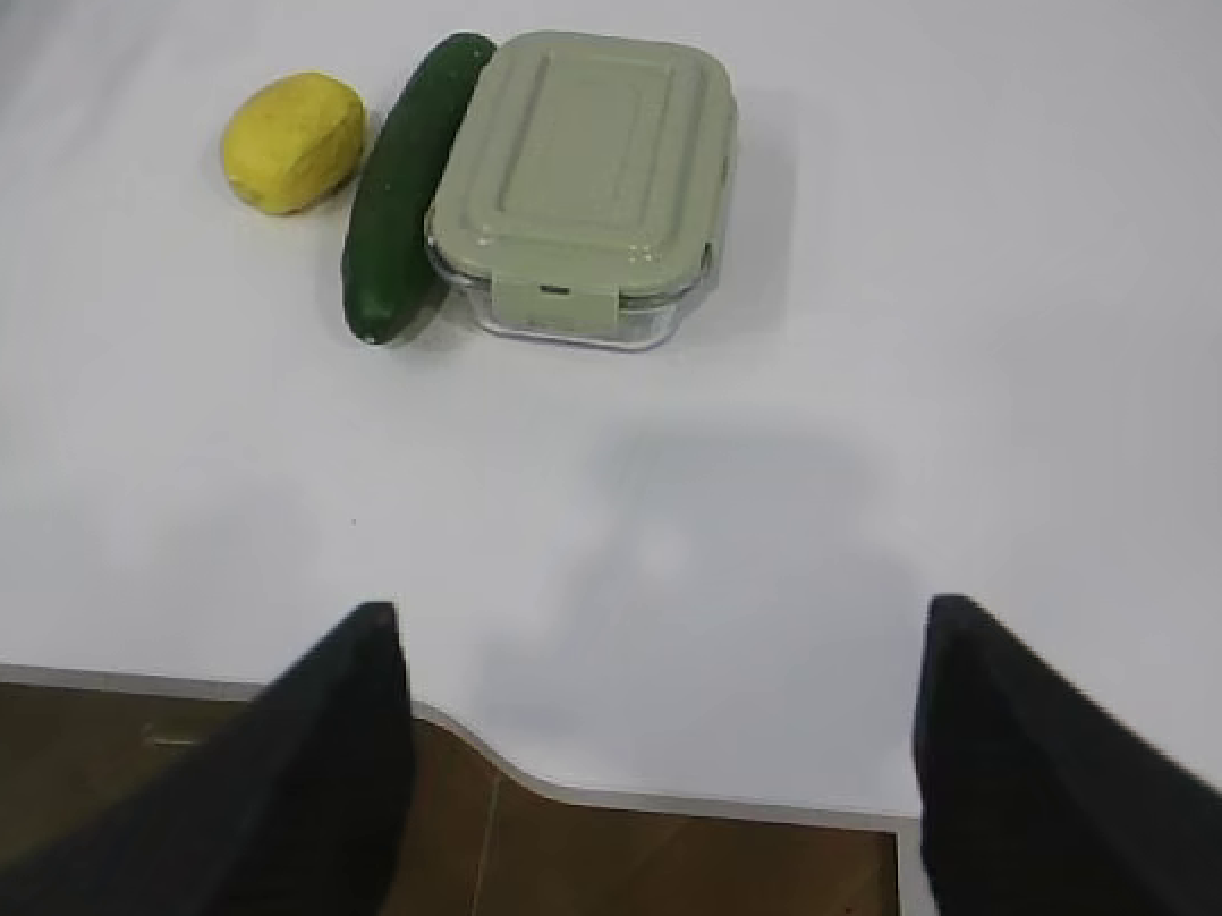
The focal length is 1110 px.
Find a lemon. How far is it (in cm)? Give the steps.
Location: (293, 141)
Endpoints: (233, 191), (356, 94)
Apparent size = √((356 − 233)² + (191 − 94)²) = 157 px
True size ≈ 6.5 cm
Distance from the camera = focal length × true size ÷ apparent size = 1110 × 6.5 ÷ 157 = 46.0 cm
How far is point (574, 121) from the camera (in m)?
0.421
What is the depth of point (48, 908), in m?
0.066
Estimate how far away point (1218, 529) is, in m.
0.402
